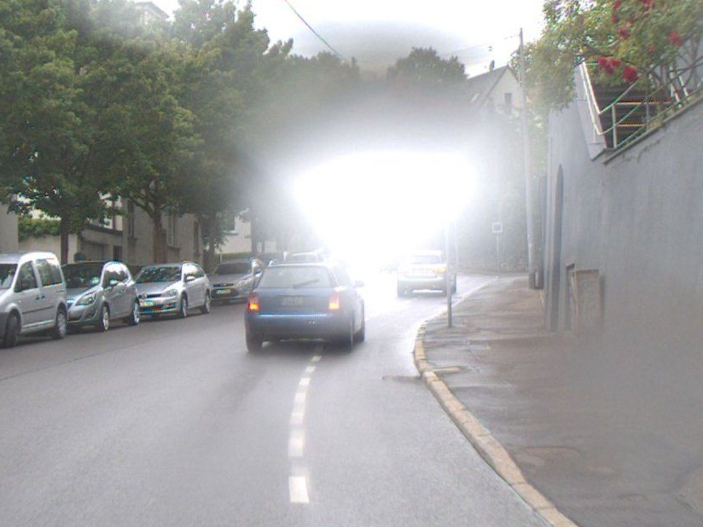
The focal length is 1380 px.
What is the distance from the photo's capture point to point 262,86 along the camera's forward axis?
171ft

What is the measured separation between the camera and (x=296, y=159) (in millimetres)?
57019

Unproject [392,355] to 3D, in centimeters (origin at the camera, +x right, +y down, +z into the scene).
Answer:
(62, 134, 2130)

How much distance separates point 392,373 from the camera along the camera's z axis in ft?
59.6

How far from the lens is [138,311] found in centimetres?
3427

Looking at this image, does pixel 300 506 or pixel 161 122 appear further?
pixel 161 122

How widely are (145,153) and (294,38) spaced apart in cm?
2584

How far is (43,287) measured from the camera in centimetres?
2772

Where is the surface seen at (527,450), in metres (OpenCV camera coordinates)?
(1.32, 1.35, 10.57)

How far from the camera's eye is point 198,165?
45500 millimetres

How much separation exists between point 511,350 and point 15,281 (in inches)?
432

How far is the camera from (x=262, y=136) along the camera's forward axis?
5191cm

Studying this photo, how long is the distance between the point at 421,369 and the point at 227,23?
37206 millimetres

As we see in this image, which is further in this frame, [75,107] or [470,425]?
[75,107]

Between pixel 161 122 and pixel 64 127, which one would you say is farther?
pixel 161 122

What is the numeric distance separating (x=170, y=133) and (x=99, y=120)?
2513 millimetres

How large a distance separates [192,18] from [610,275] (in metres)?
37.0

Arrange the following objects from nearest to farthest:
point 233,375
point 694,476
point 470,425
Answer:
point 694,476, point 470,425, point 233,375

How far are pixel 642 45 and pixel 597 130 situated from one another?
695 cm

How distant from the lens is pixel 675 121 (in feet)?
51.4

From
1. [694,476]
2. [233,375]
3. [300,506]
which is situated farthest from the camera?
[233,375]

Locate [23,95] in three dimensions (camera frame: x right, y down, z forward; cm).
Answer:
(-715, -351, 2954)

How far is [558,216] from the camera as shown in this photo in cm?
2586
